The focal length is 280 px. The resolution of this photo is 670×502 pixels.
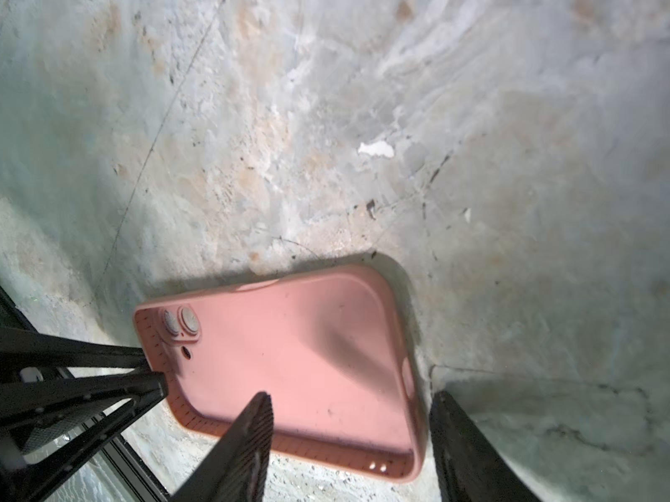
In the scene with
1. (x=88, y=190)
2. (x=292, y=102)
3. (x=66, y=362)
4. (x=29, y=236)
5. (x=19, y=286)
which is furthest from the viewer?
(x=19, y=286)

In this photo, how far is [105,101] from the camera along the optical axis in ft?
0.479

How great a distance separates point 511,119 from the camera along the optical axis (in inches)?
2.60

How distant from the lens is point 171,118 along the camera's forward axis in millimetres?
125

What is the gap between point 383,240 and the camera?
0.295ft

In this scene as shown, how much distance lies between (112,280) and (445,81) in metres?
0.215

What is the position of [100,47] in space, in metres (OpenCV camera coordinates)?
(-0.109, -0.090, 0.137)

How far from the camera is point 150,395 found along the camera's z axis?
0.519ft

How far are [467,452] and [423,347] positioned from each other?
30mm

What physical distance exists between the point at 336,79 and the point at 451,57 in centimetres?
3.3

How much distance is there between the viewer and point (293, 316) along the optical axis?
113 millimetres

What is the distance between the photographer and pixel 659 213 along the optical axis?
2.24 inches

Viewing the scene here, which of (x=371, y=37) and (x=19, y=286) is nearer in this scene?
(x=371, y=37)

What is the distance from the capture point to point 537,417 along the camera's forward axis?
0.080m

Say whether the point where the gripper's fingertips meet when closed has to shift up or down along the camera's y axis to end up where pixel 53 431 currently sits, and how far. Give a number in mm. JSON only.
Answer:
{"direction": "down", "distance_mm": 39}

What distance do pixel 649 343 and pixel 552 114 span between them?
5.6 centimetres

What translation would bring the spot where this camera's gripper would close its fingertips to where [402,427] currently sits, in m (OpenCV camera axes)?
(0.021, 0.010, 0.007)

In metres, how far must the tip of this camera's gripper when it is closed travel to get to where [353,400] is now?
0.016

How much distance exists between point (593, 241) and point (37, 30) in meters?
0.265

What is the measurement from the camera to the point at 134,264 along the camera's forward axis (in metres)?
0.171

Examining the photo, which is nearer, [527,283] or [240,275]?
[527,283]

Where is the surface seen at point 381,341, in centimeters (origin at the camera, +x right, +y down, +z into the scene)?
(1.6, 2.9, 9.7)

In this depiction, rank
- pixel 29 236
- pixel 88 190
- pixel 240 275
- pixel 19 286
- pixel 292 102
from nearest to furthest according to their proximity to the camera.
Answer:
pixel 292 102 < pixel 240 275 < pixel 88 190 < pixel 29 236 < pixel 19 286

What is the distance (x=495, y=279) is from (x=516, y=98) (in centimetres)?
4.3

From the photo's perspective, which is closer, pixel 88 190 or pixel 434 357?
pixel 434 357

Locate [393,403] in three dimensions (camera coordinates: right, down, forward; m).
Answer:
(0.021, 0.051, 0.101)

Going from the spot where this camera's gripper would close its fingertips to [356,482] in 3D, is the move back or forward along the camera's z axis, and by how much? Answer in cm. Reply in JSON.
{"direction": "forward", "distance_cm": 2.8}
